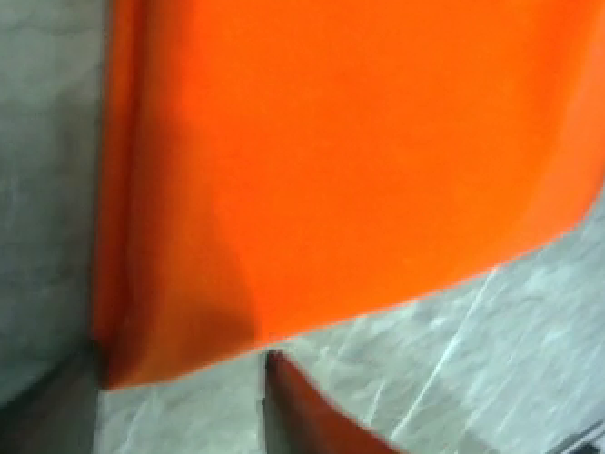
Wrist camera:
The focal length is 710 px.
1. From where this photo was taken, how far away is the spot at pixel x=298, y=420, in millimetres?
101 mm
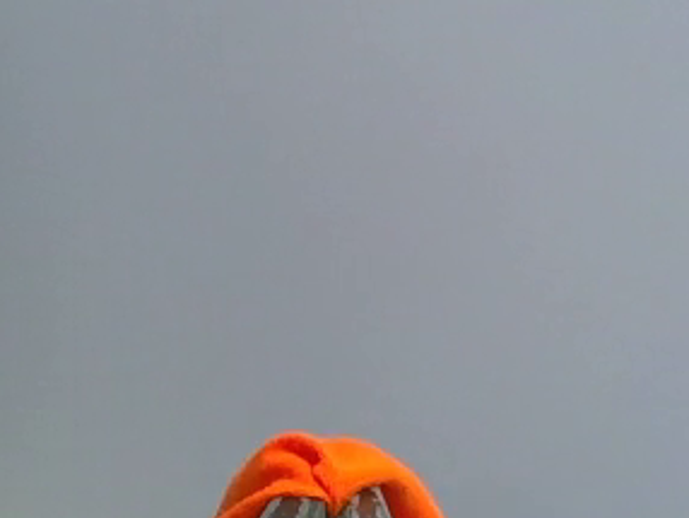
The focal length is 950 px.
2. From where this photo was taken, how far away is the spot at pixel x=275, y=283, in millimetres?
750 mm
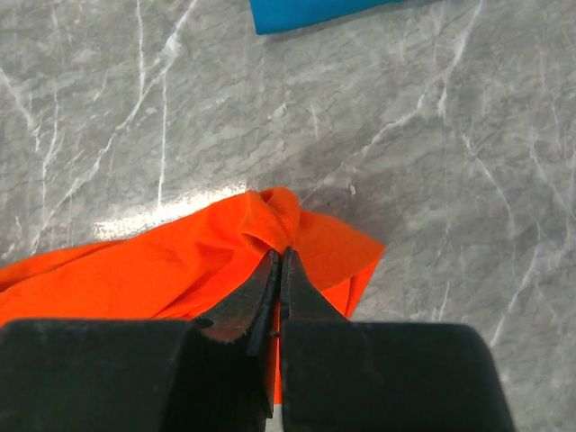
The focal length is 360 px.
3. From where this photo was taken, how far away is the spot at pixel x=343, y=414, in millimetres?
29 mm
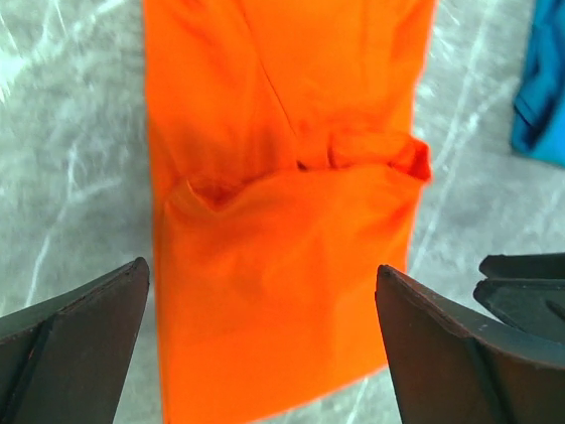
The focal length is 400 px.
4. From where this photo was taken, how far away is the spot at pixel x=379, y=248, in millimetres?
291 mm
